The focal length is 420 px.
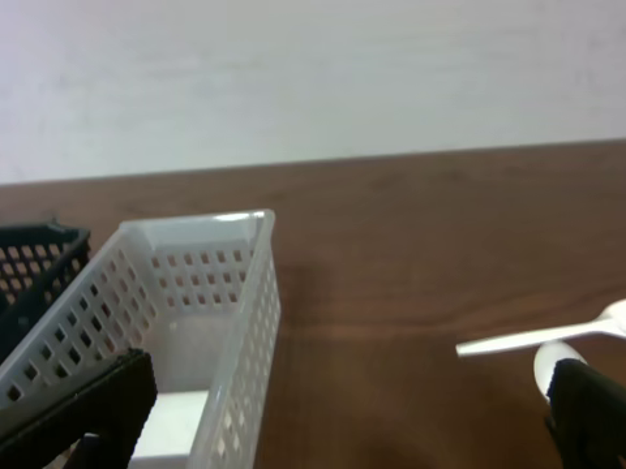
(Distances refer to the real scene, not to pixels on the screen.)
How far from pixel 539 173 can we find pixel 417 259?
22.9 centimetres

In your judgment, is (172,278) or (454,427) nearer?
(454,427)

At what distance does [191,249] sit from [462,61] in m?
0.408

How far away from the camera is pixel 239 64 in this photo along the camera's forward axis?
1.806 ft

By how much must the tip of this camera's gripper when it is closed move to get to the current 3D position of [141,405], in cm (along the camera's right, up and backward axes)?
(-4.7, -0.5, -0.5)

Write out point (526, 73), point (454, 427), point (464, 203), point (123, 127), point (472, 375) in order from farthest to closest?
point (123, 127)
point (526, 73)
point (464, 203)
point (472, 375)
point (454, 427)

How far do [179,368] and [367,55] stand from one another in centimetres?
42.0

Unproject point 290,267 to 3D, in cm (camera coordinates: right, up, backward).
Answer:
(-2.1, -3.2, -41.1)

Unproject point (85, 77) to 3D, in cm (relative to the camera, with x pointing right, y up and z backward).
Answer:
(-29.9, 20.8, -58.2)

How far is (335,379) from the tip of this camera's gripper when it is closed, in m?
0.210

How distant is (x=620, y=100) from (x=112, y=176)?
72.8cm

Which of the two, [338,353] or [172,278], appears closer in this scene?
[338,353]

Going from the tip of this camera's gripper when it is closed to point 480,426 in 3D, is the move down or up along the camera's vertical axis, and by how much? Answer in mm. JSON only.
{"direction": "down", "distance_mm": 82}

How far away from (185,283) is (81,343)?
93 mm

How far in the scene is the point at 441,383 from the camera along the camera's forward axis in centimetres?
27.6

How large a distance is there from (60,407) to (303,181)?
1.665ft

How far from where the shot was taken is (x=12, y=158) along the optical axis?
0.666m

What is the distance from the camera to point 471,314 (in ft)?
1.060

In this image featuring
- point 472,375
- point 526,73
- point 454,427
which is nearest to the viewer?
point 454,427

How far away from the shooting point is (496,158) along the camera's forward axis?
552mm

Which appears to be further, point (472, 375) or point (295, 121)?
point (295, 121)

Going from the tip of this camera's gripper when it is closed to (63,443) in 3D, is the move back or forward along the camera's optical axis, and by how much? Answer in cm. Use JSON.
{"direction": "back", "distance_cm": 2.1}

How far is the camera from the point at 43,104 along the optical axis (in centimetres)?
61.1

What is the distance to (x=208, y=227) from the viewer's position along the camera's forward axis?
0.325 meters

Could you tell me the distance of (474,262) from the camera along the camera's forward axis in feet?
1.236

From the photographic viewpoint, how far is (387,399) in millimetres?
273

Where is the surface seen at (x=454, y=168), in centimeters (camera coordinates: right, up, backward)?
(18.7, 8.7, -54.2)
